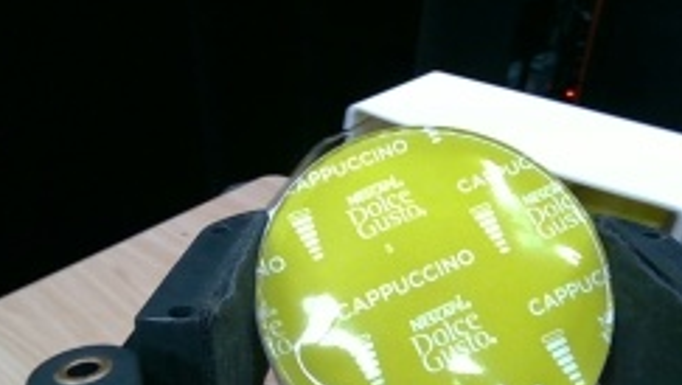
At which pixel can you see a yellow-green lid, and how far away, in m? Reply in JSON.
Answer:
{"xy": [436, 310], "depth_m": 0.078}

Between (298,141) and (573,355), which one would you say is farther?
(298,141)

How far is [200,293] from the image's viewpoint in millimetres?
71

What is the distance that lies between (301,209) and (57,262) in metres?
1.430

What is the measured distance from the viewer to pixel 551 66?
185.7cm

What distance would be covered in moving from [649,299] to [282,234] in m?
0.049

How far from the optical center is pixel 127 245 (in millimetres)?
599

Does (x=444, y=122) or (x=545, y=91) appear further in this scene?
(x=545, y=91)

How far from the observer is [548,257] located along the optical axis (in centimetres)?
8.0

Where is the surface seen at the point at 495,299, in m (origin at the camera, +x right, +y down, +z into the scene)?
(0.020, 0.014, 0.078)

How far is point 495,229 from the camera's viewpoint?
81 millimetres

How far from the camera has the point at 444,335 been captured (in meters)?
0.076

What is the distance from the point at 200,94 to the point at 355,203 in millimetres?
1429

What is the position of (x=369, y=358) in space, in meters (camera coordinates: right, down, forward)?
(0.004, 0.021, 0.077)

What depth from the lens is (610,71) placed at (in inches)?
72.59

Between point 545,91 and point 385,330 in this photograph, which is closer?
point 385,330

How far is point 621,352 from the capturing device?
81mm

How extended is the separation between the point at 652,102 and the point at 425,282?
193.7cm
